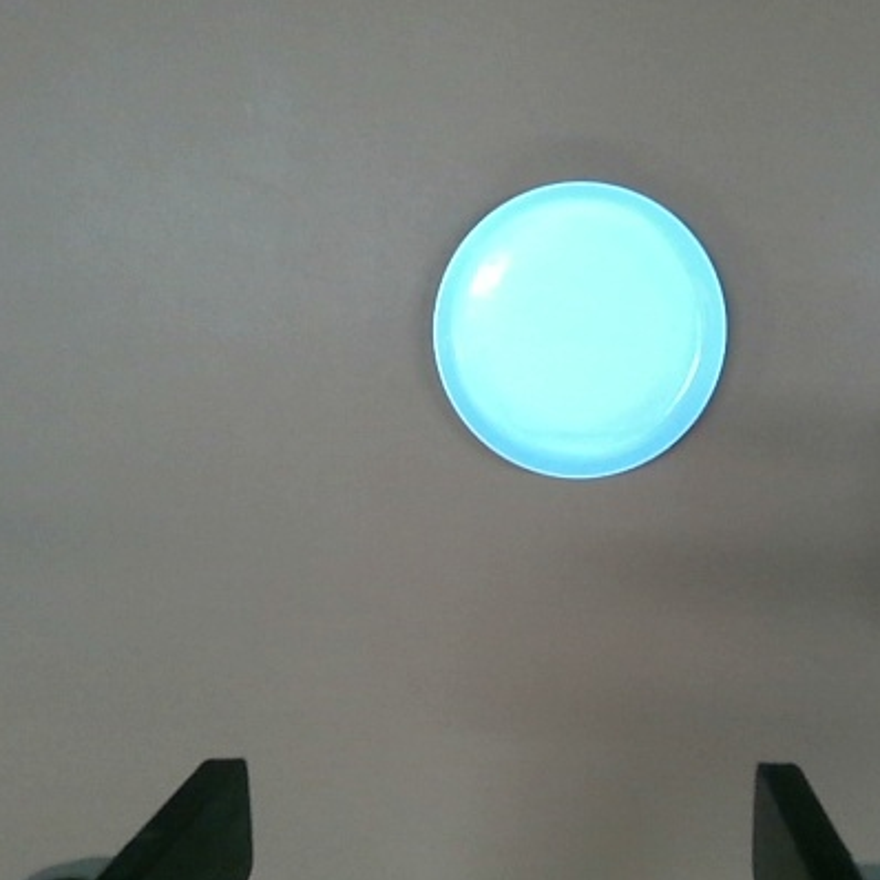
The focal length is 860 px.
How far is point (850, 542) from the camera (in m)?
0.588
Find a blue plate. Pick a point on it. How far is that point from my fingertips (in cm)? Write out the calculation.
Where the fingertips would meet: at (501, 811), depth ≈ 16.4 cm
Blue plate: at (580, 306), depth ≈ 55.5 cm
Ahead = object depth - fingertip depth = 55.5 - 16.4 = 39.1 cm
Right of the fingertips ≈ 2.6 cm
Down from the fingertips ≈ -17.9 cm
Distance = √(ahead² + right² + down²) = √(39.1² + 2.6² + (-17.9)²) = 43.1 cm
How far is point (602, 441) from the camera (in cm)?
57.1
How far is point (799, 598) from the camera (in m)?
0.596
